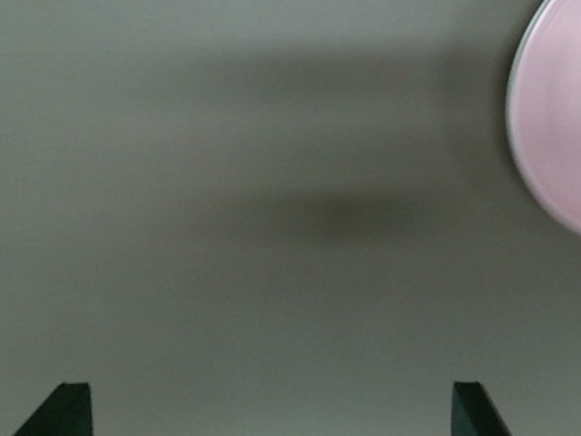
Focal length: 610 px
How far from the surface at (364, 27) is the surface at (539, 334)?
25.6 centimetres.

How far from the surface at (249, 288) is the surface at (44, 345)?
16.0 centimetres.

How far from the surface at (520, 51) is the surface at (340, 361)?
25.2 centimetres.

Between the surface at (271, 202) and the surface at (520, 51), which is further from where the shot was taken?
The surface at (271, 202).

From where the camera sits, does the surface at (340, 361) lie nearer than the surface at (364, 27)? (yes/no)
No.

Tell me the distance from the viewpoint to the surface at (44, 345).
46.3 centimetres.

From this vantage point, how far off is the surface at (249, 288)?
43.9 centimetres.

